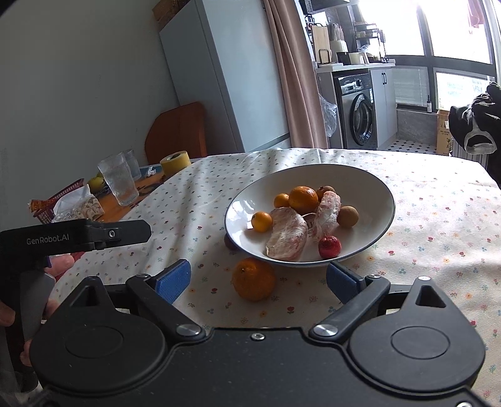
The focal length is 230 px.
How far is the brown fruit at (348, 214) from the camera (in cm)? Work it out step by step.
Real size ≈ 2.5 cm
Edges: (344, 227), (351, 206)
Apparent size = √((351 - 344)² + (227 - 206)²) = 22 px
Depth = focal length · real size / apparent size = 230 · 2.5 / 22 = 26.1 cm
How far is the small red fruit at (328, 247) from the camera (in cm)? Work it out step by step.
Real size ≈ 2.3 cm
Edges: (318, 247), (341, 247)
Apparent size = 341 - 318 = 23 px
Depth = focal length · real size / apparent size = 230 · 2.3 / 23 = 23.0 cm
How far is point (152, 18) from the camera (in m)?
0.976
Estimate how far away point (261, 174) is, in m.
0.460
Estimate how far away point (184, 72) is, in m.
1.085
